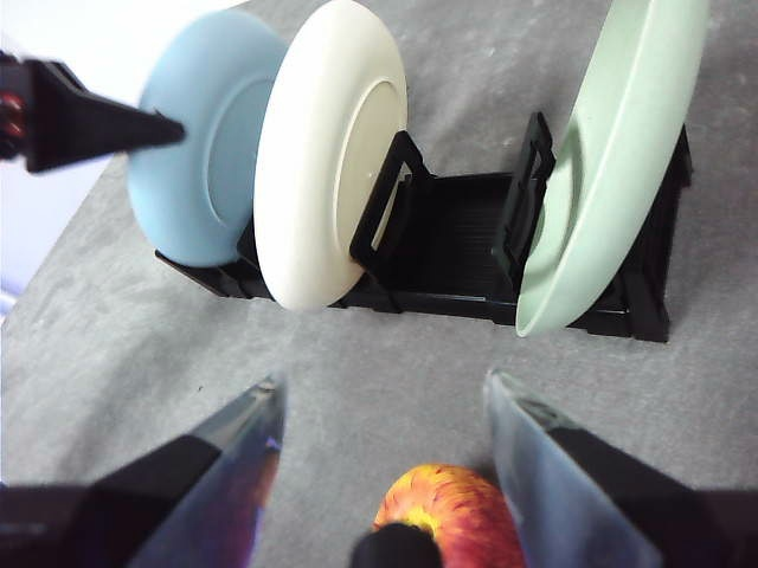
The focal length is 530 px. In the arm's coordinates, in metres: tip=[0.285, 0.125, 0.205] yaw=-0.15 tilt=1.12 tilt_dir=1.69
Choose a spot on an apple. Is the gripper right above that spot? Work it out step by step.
Apple: pixel (456, 510)
Going straight down, the gripper lands at: (566, 553)
Offset right in the picture ≈ -0.034 m
Offset up in the picture ≈ 0.008 m
Picture right, in the arm's axes = (cos(yaw), sin(yaw)) = (cos(-0.15), sin(-0.15)) = (0.989, -0.149)
Picture up, in the arm's axes = (-sin(yaw), cos(yaw)) = (0.149, 0.989)
Move = offset right × picture right + offset up × picture up = -0.034 × (0.989, -0.149) + 0.008 × (0.149, 0.989) = (-0.032, 0.013) m
Target = tip + move = (0.285, 0.125) + (-0.032, 0.013) = (0.253, 0.138) m
Length of the move = √((-0.032)² + 0.013²) = 0.035 m
Lined up (within 0.02 m)? 0.035 ≥ 0.02, so no
